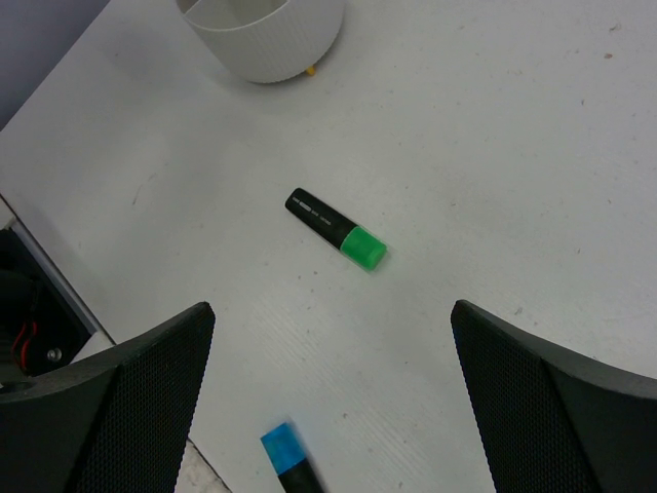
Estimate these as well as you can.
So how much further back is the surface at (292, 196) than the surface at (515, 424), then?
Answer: Approx. 0.278 metres
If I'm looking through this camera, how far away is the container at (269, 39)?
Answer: Approx. 0.349 metres
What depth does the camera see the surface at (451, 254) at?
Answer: Approx. 0.336 metres
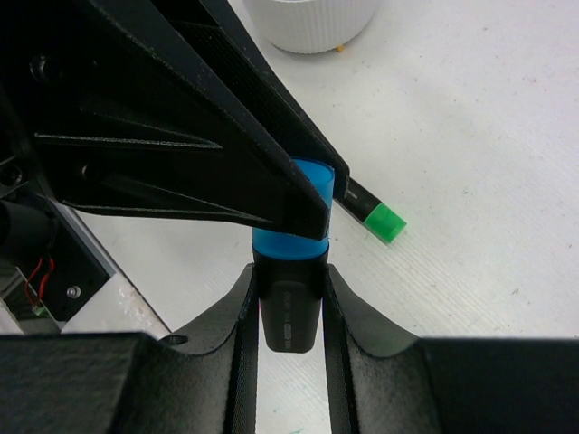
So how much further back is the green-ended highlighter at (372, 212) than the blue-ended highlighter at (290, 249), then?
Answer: Approx. 0.215 metres
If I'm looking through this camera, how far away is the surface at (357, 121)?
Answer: Approx. 0.375 metres
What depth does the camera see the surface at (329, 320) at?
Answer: Approx. 0.120 metres
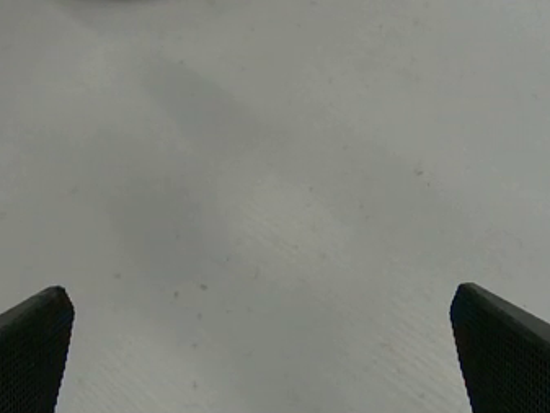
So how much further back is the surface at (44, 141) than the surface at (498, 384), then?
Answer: Approx. 0.272 metres
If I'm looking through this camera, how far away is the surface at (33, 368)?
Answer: Approx. 0.126 metres
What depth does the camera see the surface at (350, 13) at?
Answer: Approx. 0.396 metres
